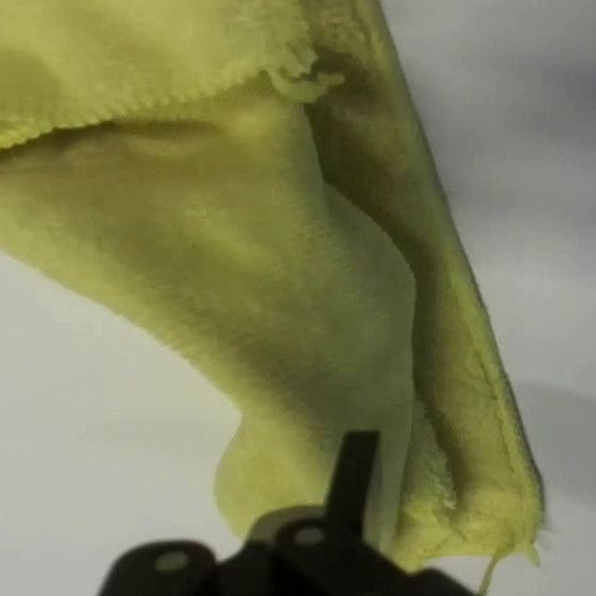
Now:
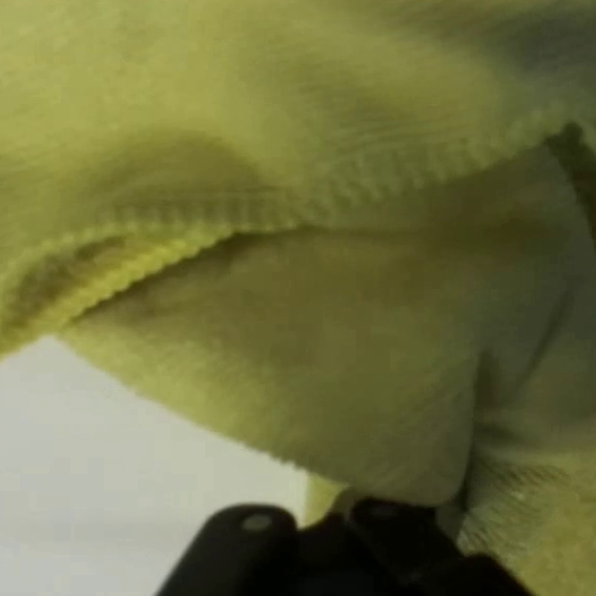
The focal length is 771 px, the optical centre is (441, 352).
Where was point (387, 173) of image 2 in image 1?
[146, 85]
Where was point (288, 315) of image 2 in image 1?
[89, 185]
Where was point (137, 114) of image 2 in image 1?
out of view
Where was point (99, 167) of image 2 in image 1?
out of view
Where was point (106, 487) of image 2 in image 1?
out of view
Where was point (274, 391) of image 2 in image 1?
[74, 236]
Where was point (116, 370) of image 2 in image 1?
out of view
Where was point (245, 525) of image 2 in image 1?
on the gripper
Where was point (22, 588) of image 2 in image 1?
out of view
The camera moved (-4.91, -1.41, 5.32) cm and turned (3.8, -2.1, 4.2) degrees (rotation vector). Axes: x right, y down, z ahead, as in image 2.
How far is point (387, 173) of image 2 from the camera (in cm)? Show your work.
Match in image 1: (146, 85)
Lens distortion: small
With the camera's turn undone = (146, 85) rotated by (-3.8, 2.1, -4.2) degrees = (167, 165)
Shift in x = 167 - 387 = -220 px
Pixels from centre = 167 - 441 = -274 px
Depth = (focal length * move right - pixels from centre * move ahead) / shift = (771 * (-4.91) - (-274) * 5.32) / (-220) = (-3785.61 - (-1457.68)) / (-220) = -2327.93 / (-220) = 10.6 cm
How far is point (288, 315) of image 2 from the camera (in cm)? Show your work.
Match in image 1: (89, 185)
Lens distortion: small
With the camera's turn undone = (89, 185) rotated by (-3.8, 2.1, -4.2) degrees = (117, 264)
Shift in x = 117 - 288 = -171 px
Pixels from centre = 117 - 441 = -324 px
Depth = (focal length * move right - pixels from centre * move ahead) / shift = (771 * (-4.91) - (-324) * 5.32) / (-171) = (-3785.61 - (-1723.68)) / (-171) = -2061.93 / (-171) = 12.1 cm
